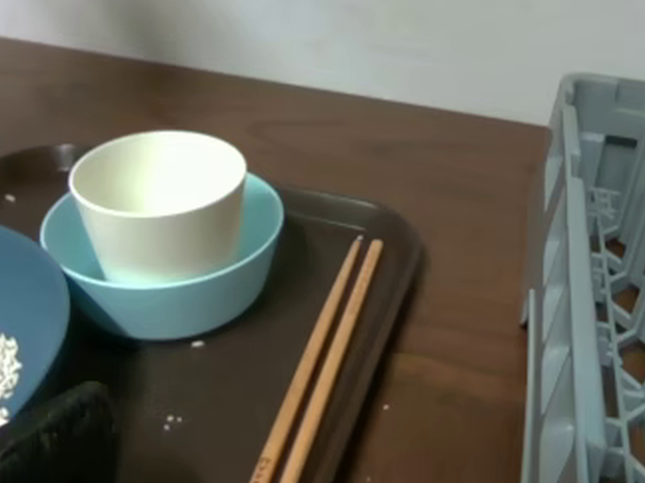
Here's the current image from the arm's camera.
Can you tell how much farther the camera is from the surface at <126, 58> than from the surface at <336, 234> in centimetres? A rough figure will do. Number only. 26
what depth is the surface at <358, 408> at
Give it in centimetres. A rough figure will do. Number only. 30
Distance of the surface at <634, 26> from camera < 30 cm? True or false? false
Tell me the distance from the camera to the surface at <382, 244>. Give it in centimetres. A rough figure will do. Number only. 41
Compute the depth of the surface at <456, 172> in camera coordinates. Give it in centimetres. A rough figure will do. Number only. 50
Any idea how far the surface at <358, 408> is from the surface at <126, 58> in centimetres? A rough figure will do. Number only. 51
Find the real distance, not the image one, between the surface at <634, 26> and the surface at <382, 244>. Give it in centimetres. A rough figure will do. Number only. 31
